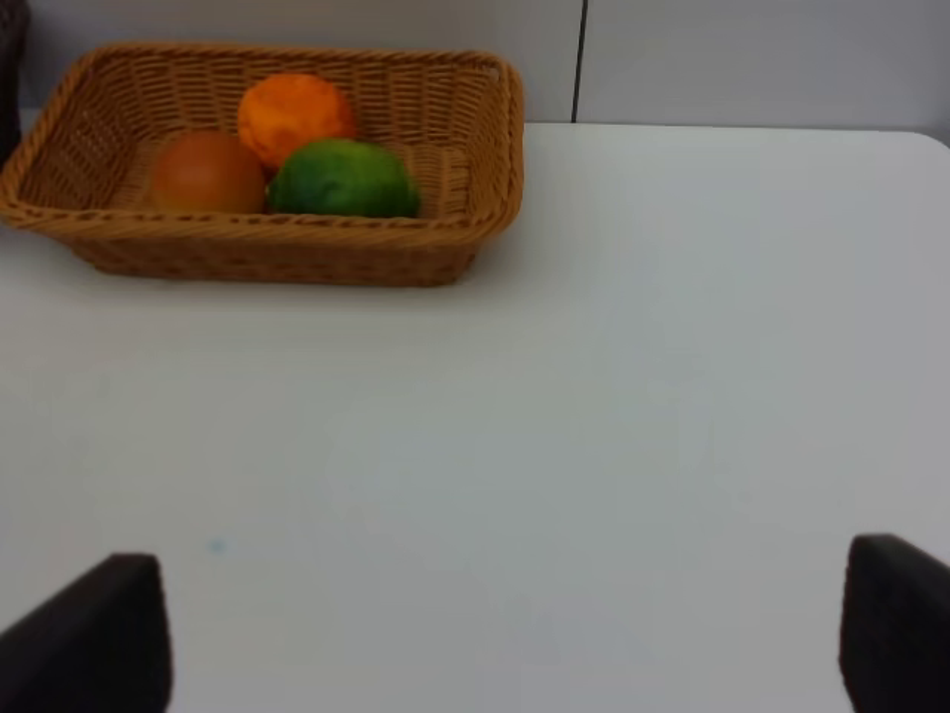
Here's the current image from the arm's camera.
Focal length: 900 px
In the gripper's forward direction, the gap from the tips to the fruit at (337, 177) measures 0.418 metres.
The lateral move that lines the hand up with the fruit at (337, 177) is 0.070 metres left.
